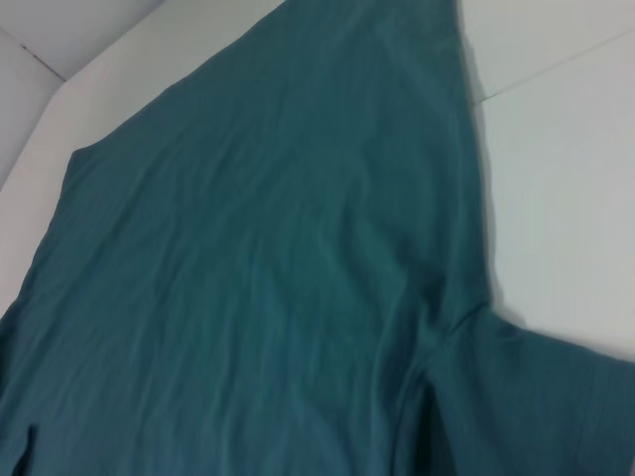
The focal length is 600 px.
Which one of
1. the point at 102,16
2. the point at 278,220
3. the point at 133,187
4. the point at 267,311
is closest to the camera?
the point at 267,311

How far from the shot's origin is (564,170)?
284 mm

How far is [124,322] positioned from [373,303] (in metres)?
0.243

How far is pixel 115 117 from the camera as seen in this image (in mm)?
791

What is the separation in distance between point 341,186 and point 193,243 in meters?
0.145

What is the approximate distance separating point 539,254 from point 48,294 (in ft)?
1.620

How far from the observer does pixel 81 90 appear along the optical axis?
39.16 inches

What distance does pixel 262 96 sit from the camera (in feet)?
1.769

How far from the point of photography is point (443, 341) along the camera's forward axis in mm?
266

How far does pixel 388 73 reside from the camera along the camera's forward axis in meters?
0.427

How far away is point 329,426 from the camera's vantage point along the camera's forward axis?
0.913ft

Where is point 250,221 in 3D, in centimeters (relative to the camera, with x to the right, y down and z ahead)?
(-5.2, -1.4, 43.3)

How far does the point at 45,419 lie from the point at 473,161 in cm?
36.8

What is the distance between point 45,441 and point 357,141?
1.026 ft

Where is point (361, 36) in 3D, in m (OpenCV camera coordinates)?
(0.031, -0.164, 0.483)

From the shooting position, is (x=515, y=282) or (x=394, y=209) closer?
(x=515, y=282)

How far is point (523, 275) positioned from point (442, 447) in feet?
0.270

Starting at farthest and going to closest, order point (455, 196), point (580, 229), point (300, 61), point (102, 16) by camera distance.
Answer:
1. point (102, 16)
2. point (300, 61)
3. point (455, 196)
4. point (580, 229)

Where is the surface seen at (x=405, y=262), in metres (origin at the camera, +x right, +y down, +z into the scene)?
(0.042, 0.011, 0.308)

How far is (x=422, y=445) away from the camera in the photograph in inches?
9.66

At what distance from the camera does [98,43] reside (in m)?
1.043

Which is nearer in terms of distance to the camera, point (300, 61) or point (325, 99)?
point (325, 99)

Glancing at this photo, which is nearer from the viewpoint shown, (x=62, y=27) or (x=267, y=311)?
(x=267, y=311)
